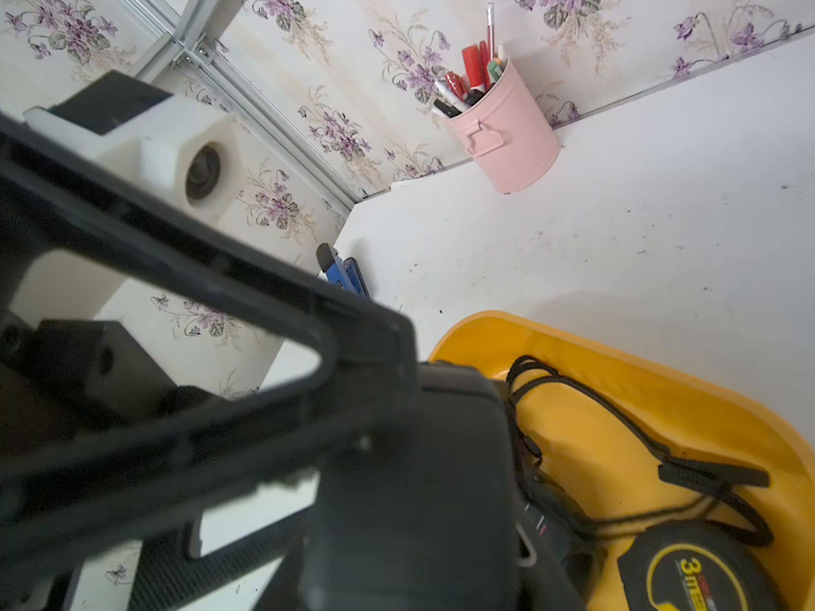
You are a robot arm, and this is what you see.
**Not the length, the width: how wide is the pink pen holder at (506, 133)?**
8.6 cm.

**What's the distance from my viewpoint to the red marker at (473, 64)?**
46.2 cm.

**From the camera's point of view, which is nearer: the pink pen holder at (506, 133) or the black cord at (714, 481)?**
The black cord.

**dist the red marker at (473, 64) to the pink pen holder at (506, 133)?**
8.4 cm.

